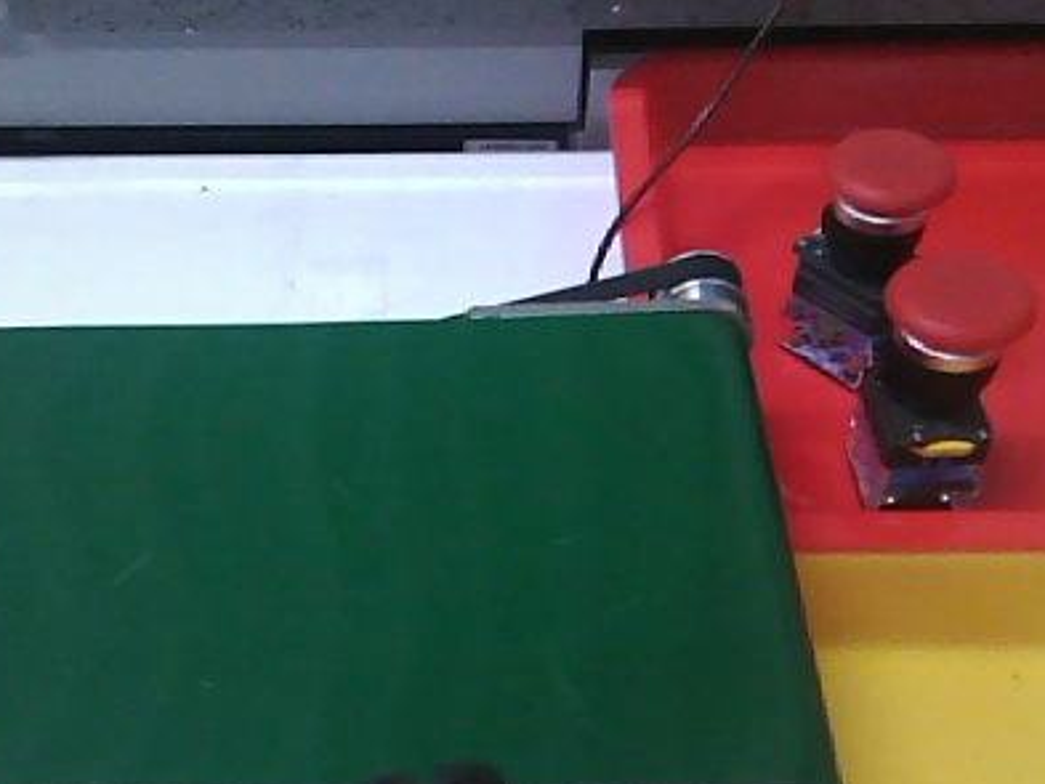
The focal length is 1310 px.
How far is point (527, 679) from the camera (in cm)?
29.1
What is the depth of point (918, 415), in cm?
37.2
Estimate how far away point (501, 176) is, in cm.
53.1
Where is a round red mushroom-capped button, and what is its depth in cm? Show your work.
Position in the image: (892, 174)
Edge pixels: (830, 174), (955, 174)
Apparent size = 955 - 830 = 125 px
Actual size: about 3.6 cm
Distance from the camera = focal length * actual size / apparent size = 1310 * 3.6 / 125 = 37.7 cm
